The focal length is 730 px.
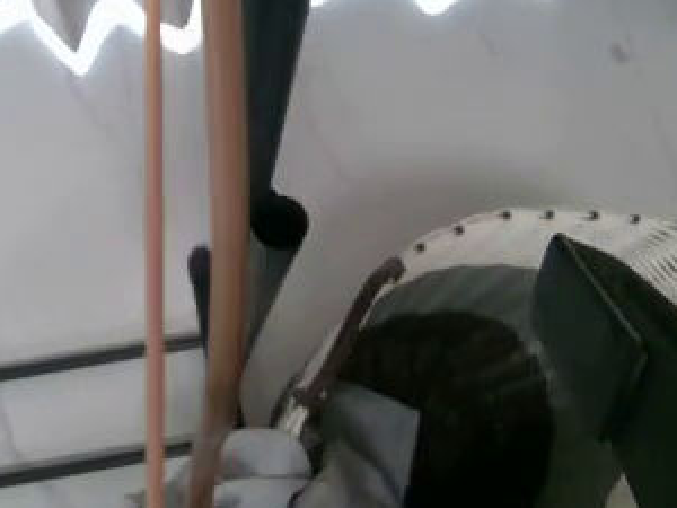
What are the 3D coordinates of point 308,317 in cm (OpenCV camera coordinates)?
(-4.7, 9.1, 105.7)

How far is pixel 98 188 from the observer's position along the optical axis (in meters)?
1.044

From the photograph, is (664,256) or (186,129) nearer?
(664,256)

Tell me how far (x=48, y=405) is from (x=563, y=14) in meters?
1.013

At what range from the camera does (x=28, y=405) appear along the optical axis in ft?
3.126

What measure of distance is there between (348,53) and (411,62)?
0.101 m

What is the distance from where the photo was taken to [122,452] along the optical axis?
3.141 feet

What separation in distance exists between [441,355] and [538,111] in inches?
18.02

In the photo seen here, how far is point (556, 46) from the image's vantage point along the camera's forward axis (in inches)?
49.25

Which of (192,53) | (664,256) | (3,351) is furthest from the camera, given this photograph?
(192,53)

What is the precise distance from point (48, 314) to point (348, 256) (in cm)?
44.4

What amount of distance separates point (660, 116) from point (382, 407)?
2.166 feet

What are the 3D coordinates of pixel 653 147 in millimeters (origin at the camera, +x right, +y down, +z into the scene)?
(482, -164, 1239)

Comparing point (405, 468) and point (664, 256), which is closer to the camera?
point (664, 256)

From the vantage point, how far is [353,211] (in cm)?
111.2

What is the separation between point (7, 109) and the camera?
1.045 metres

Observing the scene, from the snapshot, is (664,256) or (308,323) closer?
(664,256)

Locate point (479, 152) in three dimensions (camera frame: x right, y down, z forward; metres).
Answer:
(0.209, -0.155, 1.177)

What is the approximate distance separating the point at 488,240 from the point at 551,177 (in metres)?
0.543

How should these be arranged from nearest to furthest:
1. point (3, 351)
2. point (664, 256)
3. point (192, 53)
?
point (664, 256) → point (3, 351) → point (192, 53)

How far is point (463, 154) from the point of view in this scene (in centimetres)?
117.1

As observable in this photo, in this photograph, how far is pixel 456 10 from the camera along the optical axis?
48.38 inches

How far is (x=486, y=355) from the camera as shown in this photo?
0.974 meters
